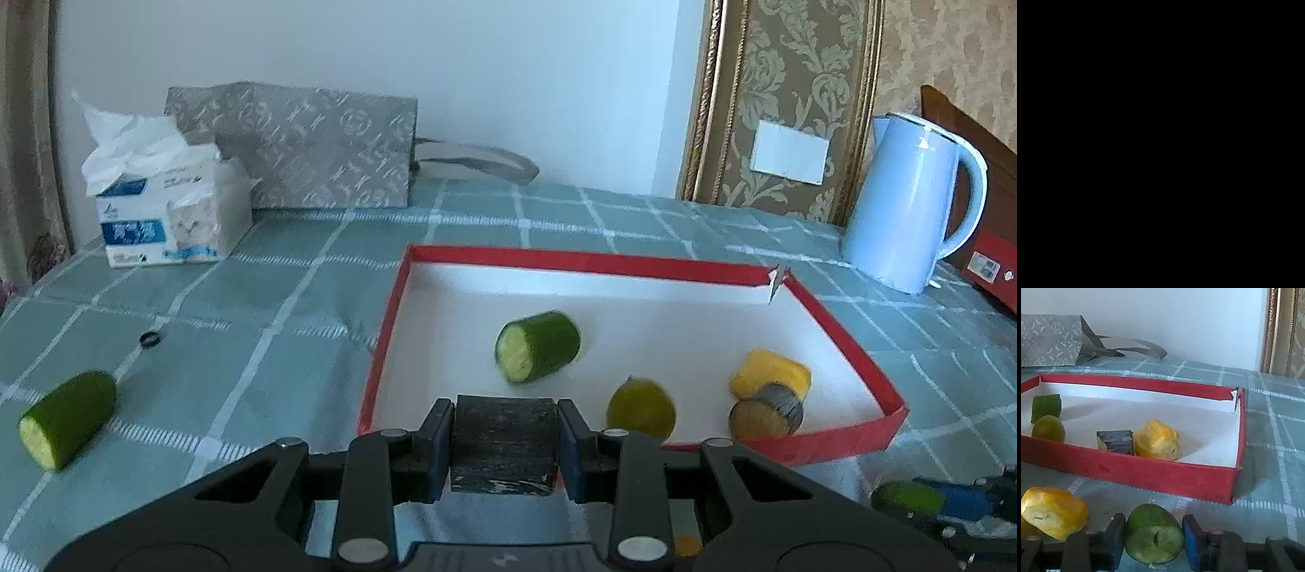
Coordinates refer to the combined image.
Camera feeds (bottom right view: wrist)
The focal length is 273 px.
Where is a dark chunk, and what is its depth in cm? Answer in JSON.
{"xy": [1115, 441], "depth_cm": 22.6}
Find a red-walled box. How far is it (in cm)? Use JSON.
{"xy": [1126, 470], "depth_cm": 21.5}
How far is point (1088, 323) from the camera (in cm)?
81.4
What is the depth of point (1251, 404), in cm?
40.7
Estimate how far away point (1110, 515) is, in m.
0.20
